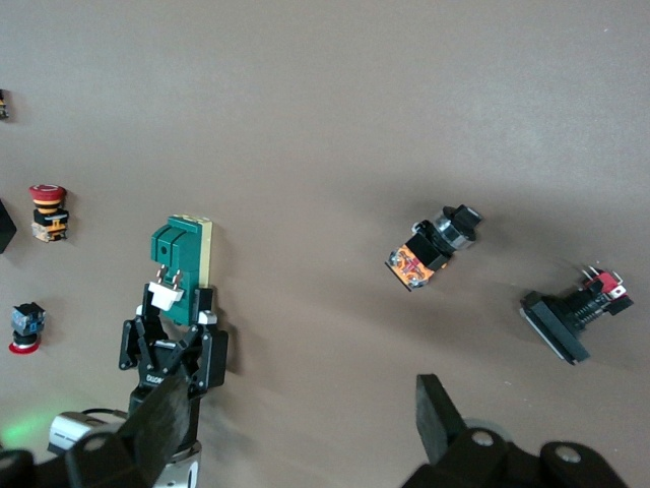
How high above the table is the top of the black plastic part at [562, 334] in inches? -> Around 1.2 inches
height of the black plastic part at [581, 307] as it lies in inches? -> Around 0.9 inches
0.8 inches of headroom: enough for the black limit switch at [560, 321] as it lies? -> No
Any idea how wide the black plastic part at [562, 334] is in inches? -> Around 0.8 inches
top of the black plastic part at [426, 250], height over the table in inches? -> Around 1.1 inches
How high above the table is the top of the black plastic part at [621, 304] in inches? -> Around 0.7 inches
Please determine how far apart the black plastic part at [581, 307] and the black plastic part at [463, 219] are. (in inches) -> Around 4.0 inches
